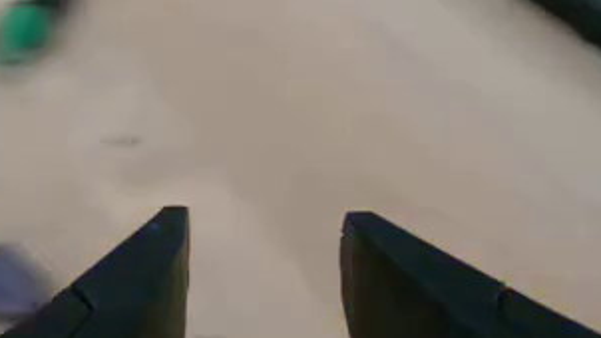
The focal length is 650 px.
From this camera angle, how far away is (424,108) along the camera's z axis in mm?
270

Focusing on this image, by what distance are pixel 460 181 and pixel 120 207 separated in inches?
5.11

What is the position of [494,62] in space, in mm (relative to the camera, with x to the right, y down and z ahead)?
(79, -45, 282)

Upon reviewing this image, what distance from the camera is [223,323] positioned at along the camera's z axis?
224 mm

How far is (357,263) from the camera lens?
0.10 meters

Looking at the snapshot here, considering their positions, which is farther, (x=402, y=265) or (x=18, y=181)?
(x=18, y=181)

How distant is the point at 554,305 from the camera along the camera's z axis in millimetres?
227

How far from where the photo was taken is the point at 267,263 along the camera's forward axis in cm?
23.5

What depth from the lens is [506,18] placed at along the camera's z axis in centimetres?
29.5

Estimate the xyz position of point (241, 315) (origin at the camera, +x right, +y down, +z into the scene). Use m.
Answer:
(-0.021, 0.050, 0.225)

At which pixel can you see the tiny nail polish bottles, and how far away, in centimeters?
(30,20), 28.5 centimeters

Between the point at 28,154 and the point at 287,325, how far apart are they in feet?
0.43

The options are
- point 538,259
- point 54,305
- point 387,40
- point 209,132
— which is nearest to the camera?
point 54,305

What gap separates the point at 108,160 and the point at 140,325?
207 millimetres

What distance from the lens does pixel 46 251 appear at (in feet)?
0.78

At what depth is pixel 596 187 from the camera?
0.25m

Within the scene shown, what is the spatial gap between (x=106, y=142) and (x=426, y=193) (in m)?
0.13

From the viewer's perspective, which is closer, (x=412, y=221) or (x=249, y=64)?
(x=412, y=221)
